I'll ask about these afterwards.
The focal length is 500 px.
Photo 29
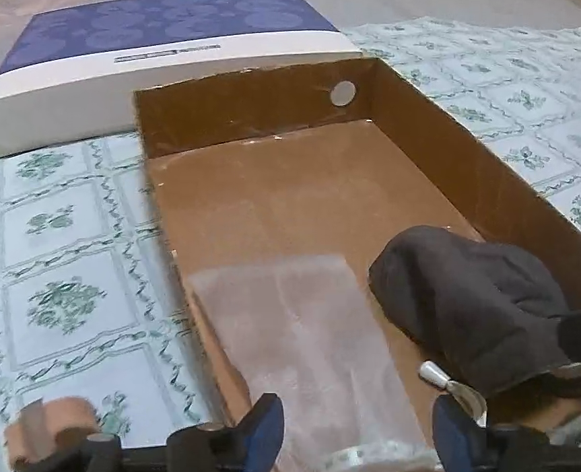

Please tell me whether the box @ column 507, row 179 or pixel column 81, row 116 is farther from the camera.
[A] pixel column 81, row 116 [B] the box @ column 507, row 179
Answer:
A
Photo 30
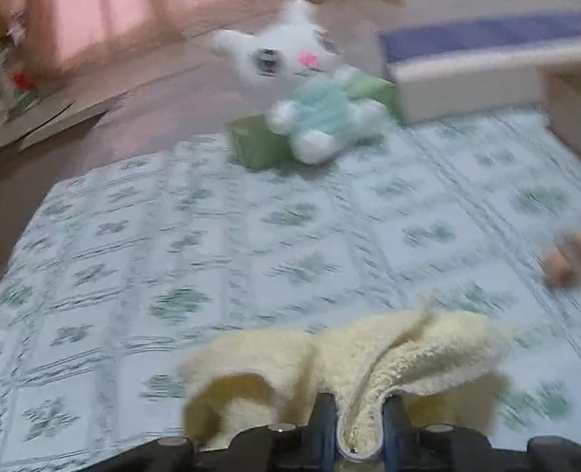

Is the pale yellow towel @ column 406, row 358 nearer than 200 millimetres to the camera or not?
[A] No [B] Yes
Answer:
B
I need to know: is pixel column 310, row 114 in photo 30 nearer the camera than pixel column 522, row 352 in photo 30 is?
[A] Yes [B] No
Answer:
B
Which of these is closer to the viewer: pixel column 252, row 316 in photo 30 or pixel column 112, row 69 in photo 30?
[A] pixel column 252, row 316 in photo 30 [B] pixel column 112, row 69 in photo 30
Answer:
A
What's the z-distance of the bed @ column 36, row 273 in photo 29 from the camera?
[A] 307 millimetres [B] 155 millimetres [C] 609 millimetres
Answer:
A
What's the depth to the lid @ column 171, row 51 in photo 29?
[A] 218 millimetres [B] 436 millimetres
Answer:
B
